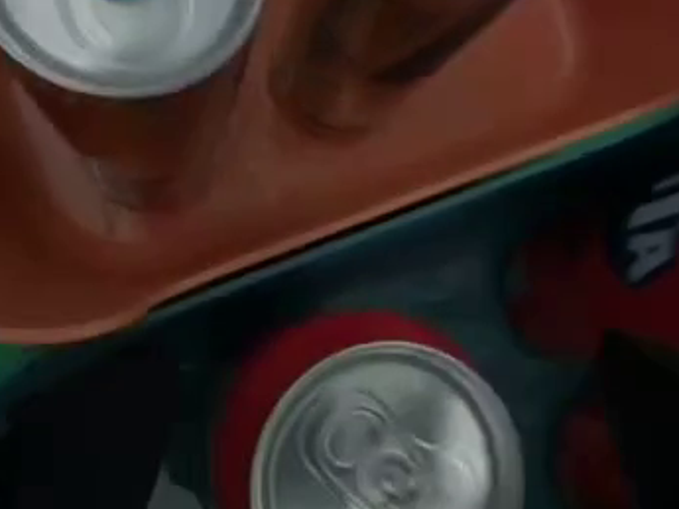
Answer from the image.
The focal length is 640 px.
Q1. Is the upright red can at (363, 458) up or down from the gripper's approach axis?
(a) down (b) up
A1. a

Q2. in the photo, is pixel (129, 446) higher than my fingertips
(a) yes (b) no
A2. b

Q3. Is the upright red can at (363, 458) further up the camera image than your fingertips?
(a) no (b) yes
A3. a

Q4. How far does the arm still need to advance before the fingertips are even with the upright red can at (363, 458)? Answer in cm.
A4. 0.9 cm

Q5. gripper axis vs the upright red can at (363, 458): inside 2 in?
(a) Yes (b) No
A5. a

